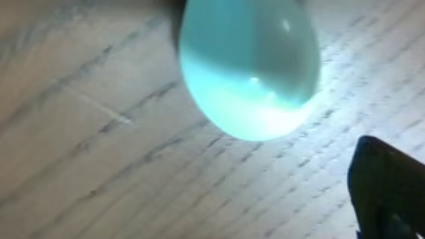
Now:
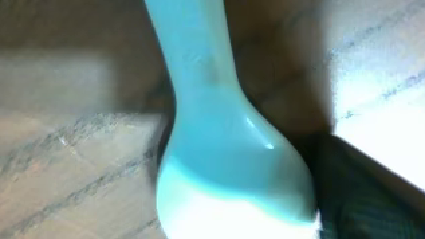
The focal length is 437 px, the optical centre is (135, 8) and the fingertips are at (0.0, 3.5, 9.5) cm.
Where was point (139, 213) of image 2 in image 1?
[144, 84]
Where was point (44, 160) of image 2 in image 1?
[60, 30]
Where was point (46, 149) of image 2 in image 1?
[60, 20]
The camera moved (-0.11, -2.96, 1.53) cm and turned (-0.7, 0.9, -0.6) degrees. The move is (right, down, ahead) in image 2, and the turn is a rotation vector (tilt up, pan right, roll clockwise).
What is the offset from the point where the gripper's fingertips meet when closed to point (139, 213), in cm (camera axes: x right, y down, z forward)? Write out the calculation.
Match in image 1: (144, 84)
Lens distortion: small
With the camera's turn undone = (144, 84) rotated by (0.7, -0.9, 0.6) degrees = (136, 79)
Disparity in y = 79 − 213 = -134 px
Pixels from centre = 79 − 8 = 71 px
Depth = (focal length × move down − pixels from centre × move ahead) ÷ disparity = (437 × (-2.96) − 71 × 1.53) ÷ (-134) = (-1293.52 − 108.63) ÷ (-134) = -1402.15 ÷ (-134) = 10.5 cm
Right of the camera = (x − centre x) × depth ÷ focal length = (139 − 135) × 10.5 ÷ 437 = 0.1 cm
Down from the camera = (y − centre y) × depth ÷ focal length = (213 − 8) × 10.5 ÷ 437 = 4.9 cm
From the fingertips = (right, down, depth) − fingertips = (0.1, 4.9, 10.5) − (0.0, 3.5, 9.5) = (0.1, 1.4, 1.0) cm
Would closing now pinch that exact spot? maybe
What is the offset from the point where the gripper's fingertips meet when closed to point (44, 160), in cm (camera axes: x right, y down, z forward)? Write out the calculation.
Match in image 1: (60, 30)
Lens distortion: small
With the camera's turn undone = (60, 30) rotated by (0.7, -0.9, 0.6) degrees = (53, 24)
Disparity in y = 24 − 160 = -136 px
Pixels from centre = 24 − 8 = 16 px
Depth = (focal length × move down − pixels from centre × move ahead) ÷ disparity = (437 × (-2.96) − 16 × 1.53) ÷ (-136) = (-1293.52 − 24.48) ÷ (-136) = -1318 ÷ (-136) = 9.7 cm
Right of the camera = (x − centre x) × depth ÷ focal length = (44 − 135) × 9.7 ÷ 437 = -2.0 cm
Down from the camera = (y − centre y) × depth ÷ focal length = (160 − 8) × 9.7 ÷ 437 = 3.4 cm
From the fingertips = (right, down, depth) − fingertips = (-2.0, 3.4, 9.7) − (0.0, 3.5, 9.5) = (-2.0, -0.1, 0.2) cm
Would closing now pinch that exact spot? yes
